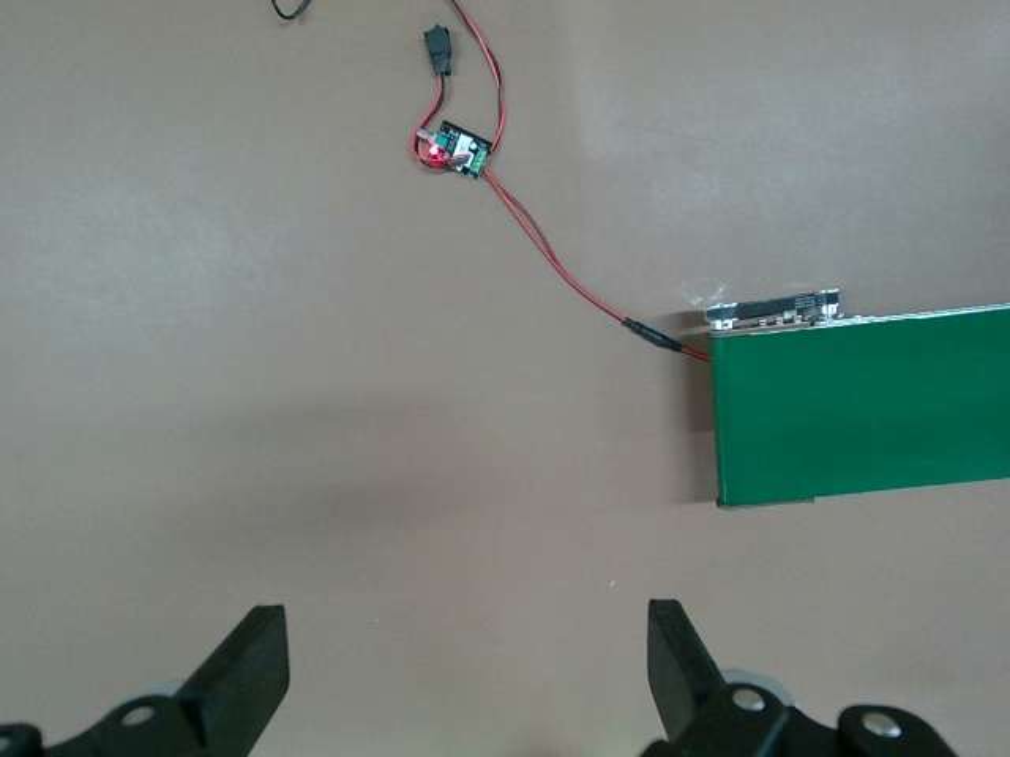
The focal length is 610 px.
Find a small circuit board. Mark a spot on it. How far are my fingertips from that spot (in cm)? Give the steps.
Where the fingertips would meet: at (471, 616), depth ≈ 16.4 cm
Small circuit board: at (461, 145), depth ≈ 54.3 cm
Forward = object depth − fingertip depth = 54.3 − 16.4 = 37.9 cm
Right of the fingertips ≈ -3.3 cm
Down from the fingertips ≈ -27.6 cm
Straight-line distance = √(forward² + right² + down²) = √(37.9² + (-3.3)² + (-27.6)²) = 47.0 cm
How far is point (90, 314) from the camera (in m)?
0.590
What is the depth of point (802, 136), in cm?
53.9
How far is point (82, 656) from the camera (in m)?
0.659
